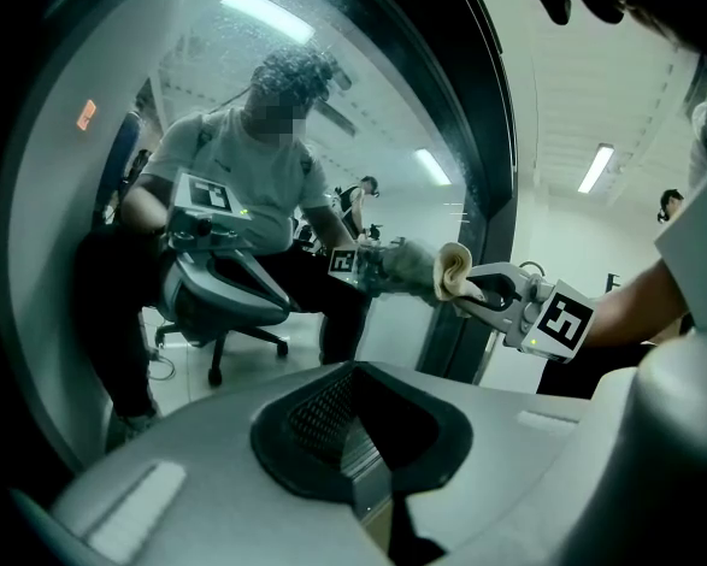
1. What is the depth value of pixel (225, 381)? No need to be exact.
The depth is 57 centimeters.
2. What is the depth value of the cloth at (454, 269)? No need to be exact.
The depth is 22 centimeters.
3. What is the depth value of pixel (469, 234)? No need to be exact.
The depth is 59 centimeters.
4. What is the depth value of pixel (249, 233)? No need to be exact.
The depth is 46 centimeters.
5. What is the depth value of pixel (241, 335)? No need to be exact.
The depth is 90 centimeters.
